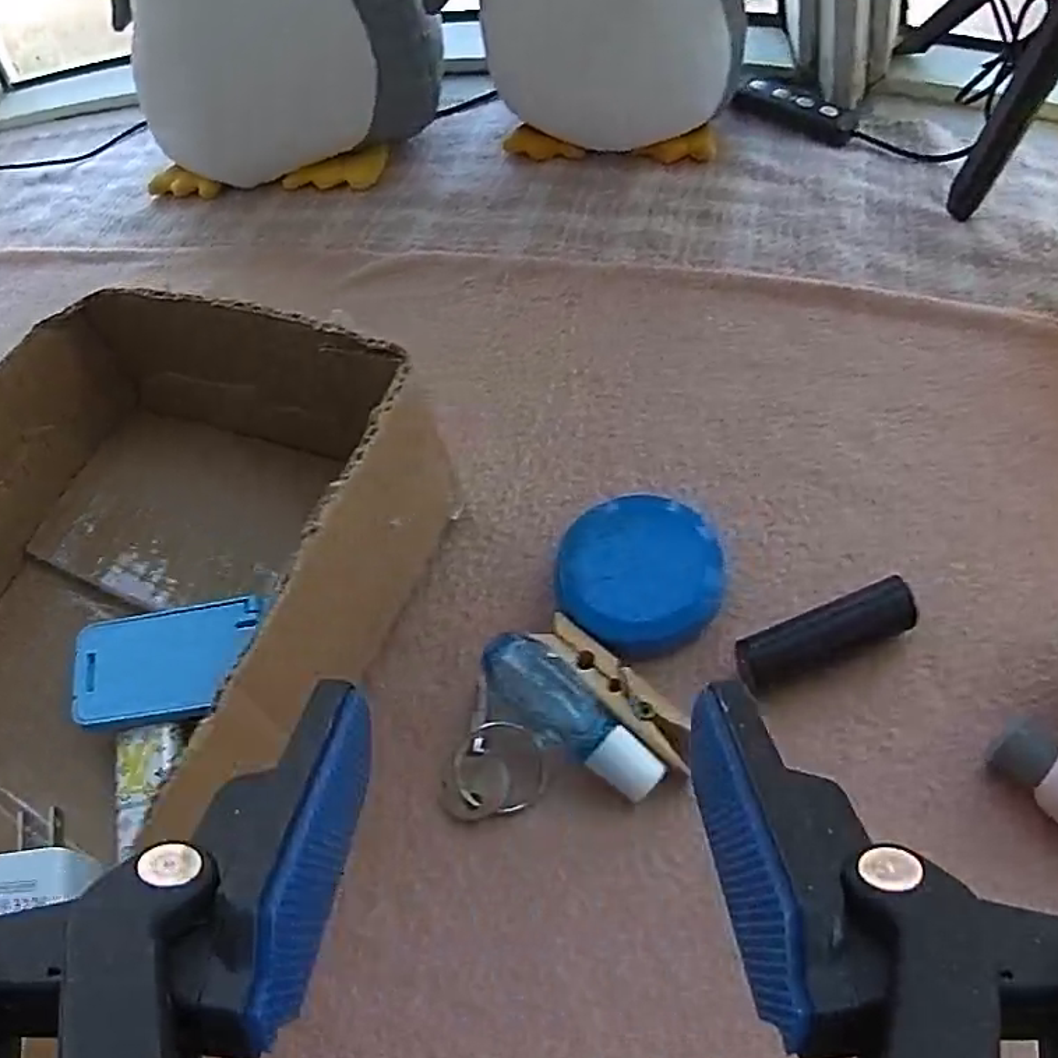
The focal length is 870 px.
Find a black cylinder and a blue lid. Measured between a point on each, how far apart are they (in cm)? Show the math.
Black cylinder: at (884, 609), depth ≈ 22.1 cm
Blue lid: at (644, 559), depth ≈ 24.4 cm
Difference across the image ≈ 6.6 cm
Depth difference = 24.4 − 22.1 = 2.3 cm
Total distance = √(difference across the image² + depth difference²) = √(6.6² + 2.3²) = 7.0 cm
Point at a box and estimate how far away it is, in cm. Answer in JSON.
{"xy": [155, 451], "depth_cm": 31.4}
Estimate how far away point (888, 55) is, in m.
0.388
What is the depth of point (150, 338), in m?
0.298
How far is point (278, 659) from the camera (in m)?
0.195
